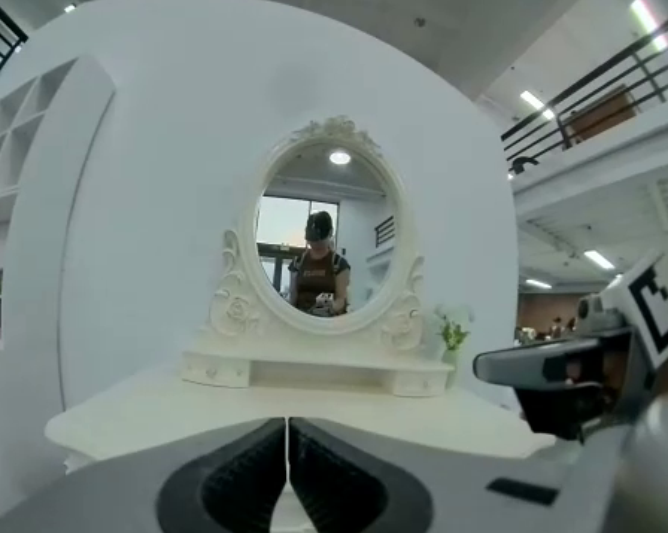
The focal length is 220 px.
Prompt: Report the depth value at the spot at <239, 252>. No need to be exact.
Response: 61 cm

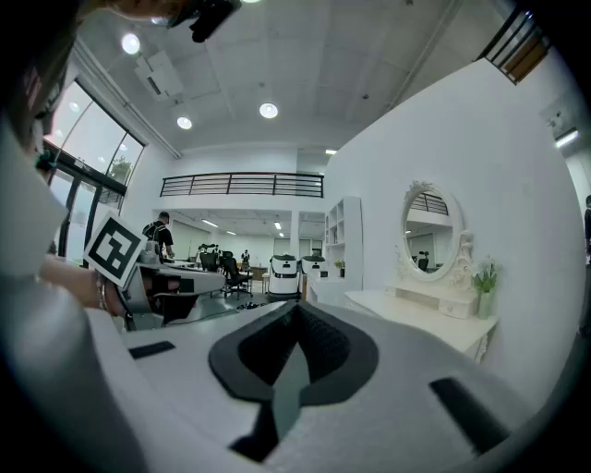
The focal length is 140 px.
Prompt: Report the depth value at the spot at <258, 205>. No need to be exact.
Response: 413 cm

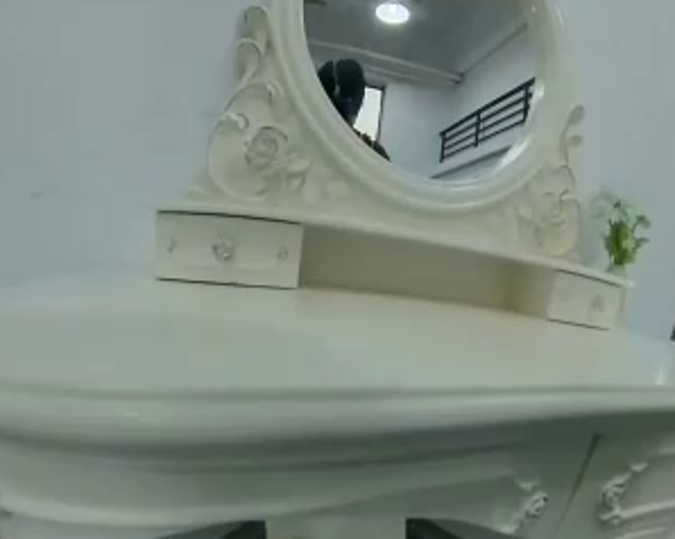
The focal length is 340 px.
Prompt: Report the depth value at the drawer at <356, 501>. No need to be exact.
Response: 13 cm

